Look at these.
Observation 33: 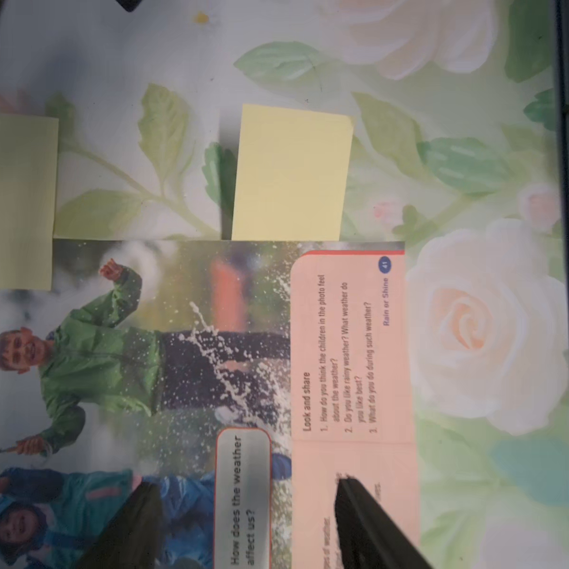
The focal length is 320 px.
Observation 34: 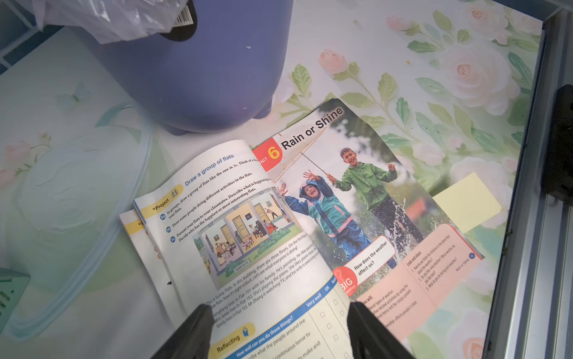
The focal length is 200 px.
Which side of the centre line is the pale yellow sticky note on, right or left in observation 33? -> Left.
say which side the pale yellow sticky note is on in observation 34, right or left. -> Right.
